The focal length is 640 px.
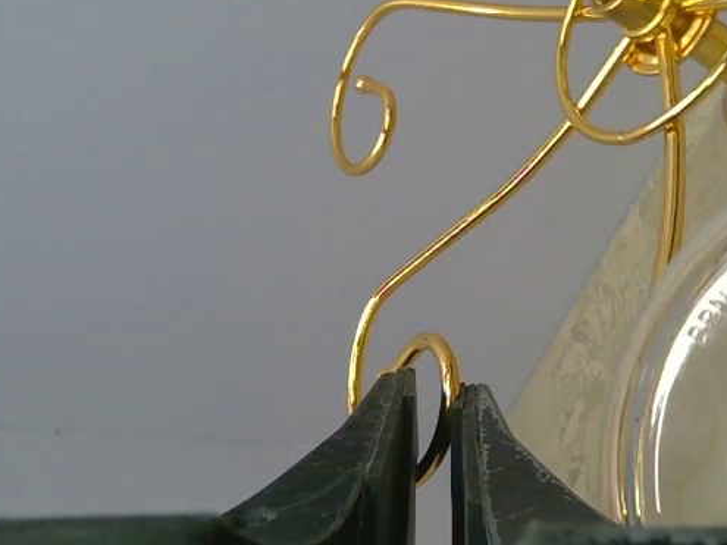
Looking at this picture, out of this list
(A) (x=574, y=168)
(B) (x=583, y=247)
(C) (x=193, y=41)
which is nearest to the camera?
(C) (x=193, y=41)

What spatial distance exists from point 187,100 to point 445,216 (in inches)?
7.90

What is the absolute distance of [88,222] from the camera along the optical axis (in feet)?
1.43

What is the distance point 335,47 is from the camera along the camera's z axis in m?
0.41

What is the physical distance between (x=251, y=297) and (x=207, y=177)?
3.88 inches

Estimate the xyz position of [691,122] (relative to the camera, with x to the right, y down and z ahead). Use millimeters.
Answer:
(267, -124, 484)

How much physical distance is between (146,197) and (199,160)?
1.62 inches

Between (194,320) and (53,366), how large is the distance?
9.6cm

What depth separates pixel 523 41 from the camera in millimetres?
437

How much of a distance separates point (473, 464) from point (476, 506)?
0.048 ft

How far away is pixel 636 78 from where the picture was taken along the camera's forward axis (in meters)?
0.47

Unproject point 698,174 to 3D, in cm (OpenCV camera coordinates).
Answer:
(26.6, -7.9, 46.9)

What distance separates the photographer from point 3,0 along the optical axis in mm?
368

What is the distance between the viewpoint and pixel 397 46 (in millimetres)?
420

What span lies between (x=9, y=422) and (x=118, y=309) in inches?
4.54

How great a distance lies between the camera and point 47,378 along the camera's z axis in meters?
0.48

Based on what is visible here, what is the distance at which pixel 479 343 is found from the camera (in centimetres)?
57.2

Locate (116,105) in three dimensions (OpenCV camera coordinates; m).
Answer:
(-0.142, -0.098, 0.404)

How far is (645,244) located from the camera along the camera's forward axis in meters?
0.51

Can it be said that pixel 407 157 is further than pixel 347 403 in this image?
No

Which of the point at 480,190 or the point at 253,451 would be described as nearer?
the point at 480,190

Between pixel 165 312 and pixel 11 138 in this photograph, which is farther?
pixel 165 312

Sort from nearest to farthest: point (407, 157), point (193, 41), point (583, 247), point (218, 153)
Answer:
point (193, 41) < point (218, 153) < point (407, 157) < point (583, 247)
